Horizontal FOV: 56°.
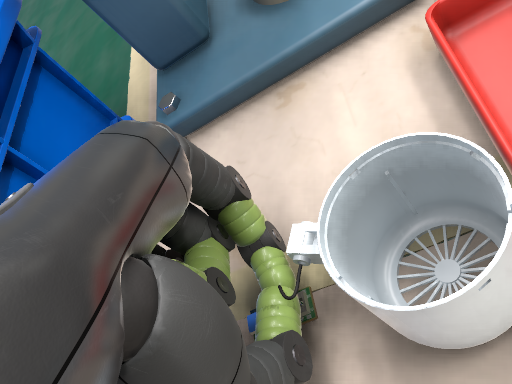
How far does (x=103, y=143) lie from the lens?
122 millimetres

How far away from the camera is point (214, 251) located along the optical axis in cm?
17.0

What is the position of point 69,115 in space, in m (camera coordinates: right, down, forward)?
(-0.109, -0.045, 0.278)

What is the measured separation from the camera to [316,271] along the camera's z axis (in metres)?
0.195

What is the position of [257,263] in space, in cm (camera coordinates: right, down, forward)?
(0.1, 2.7, 17.9)

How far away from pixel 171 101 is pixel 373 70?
0.386ft

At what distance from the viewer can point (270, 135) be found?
9.85 inches

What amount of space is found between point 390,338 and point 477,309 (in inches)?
1.92

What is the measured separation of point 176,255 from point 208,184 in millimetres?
39

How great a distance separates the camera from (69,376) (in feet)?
0.243

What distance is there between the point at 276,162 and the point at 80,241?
15.7 centimetres

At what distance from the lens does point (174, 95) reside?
0.925 ft

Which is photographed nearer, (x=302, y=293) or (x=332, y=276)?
(x=332, y=276)

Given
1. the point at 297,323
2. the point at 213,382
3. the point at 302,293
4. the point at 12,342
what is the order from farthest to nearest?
the point at 302,293, the point at 297,323, the point at 213,382, the point at 12,342

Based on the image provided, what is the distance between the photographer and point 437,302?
4.54 inches

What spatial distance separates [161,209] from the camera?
0.382 ft

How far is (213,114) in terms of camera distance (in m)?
0.277

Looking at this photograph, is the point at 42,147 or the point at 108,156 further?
the point at 42,147

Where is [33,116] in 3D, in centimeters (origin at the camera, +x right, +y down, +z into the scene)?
(-11.8, -4.0, 25.3)

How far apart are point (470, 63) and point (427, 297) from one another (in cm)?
10.0

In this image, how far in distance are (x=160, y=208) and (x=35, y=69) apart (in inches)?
7.72

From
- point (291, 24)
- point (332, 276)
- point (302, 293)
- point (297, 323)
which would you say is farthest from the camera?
point (291, 24)

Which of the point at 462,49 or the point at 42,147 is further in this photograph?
the point at 42,147
